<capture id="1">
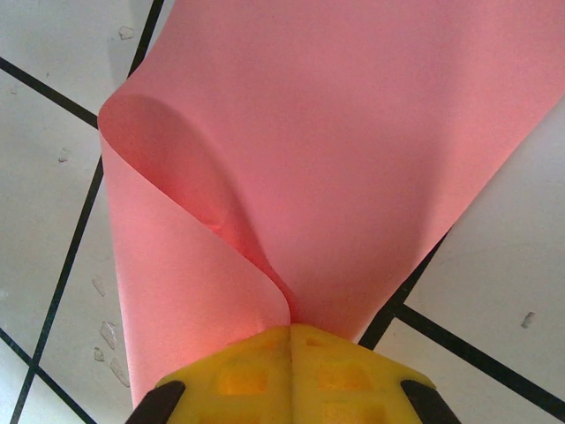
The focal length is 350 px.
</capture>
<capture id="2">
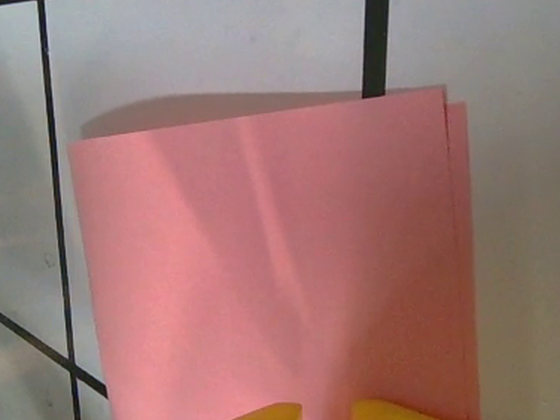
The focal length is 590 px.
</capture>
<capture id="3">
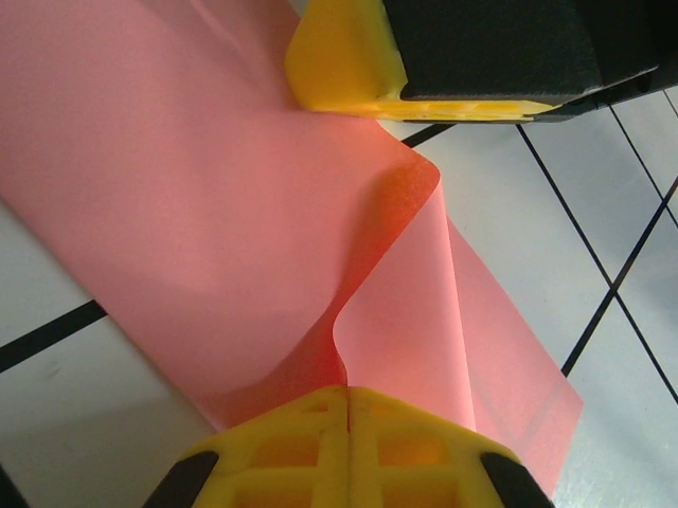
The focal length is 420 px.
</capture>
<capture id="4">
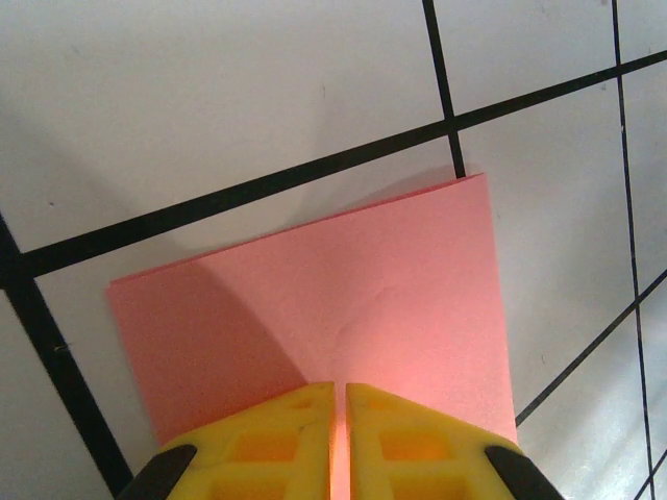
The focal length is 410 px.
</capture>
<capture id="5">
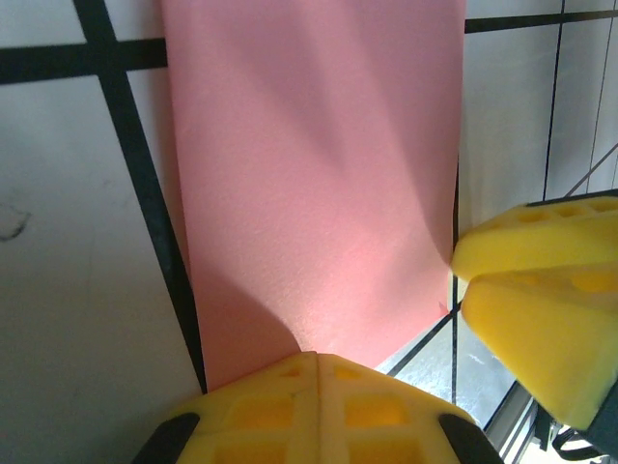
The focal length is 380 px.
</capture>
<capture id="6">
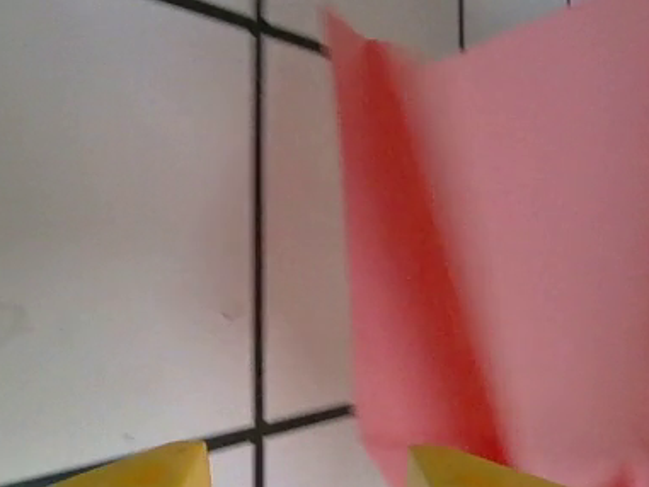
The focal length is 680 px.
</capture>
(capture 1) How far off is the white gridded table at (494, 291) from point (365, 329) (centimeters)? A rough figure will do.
3 cm.
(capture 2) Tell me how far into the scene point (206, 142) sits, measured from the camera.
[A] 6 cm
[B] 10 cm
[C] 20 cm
[B]
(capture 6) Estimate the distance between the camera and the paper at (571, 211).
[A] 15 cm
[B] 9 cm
[A]
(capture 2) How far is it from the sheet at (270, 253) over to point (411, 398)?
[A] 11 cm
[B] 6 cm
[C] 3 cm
[C]
